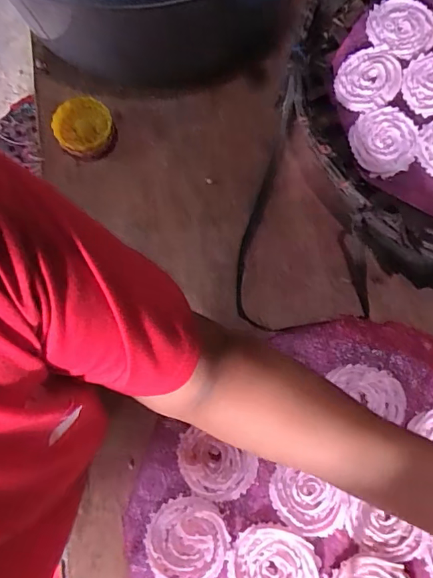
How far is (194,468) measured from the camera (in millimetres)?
432

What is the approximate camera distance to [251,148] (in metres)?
0.531

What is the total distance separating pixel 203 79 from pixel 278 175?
0.519 feet

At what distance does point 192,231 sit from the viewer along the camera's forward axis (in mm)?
517

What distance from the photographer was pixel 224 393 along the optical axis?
0.356 meters

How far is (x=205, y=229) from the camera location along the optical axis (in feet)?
1.695

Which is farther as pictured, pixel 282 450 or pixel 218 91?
pixel 218 91

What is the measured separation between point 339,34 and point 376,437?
44.9cm

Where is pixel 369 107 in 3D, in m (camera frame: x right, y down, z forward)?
(0.164, -0.194, 0.502)

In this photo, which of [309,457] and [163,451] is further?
[163,451]

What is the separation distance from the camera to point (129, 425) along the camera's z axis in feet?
1.537

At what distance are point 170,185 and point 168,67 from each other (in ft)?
0.520

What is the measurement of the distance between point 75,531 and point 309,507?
216 millimetres

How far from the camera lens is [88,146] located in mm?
519

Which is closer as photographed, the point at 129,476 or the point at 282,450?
the point at 282,450

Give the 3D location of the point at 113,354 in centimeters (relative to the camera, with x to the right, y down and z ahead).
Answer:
(-6.0, 3.8, 28.1)

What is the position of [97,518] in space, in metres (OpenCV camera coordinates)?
(-0.109, 0.211, 0.439)

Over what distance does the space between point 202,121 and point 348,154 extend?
0.558 ft

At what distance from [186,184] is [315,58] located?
0.682ft

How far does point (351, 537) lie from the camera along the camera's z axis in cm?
42.1

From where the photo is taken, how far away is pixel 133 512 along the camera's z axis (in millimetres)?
434

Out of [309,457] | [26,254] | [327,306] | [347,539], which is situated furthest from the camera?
[327,306]

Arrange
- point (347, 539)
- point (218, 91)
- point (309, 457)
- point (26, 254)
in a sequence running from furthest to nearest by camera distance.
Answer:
point (218, 91) > point (347, 539) > point (309, 457) > point (26, 254)
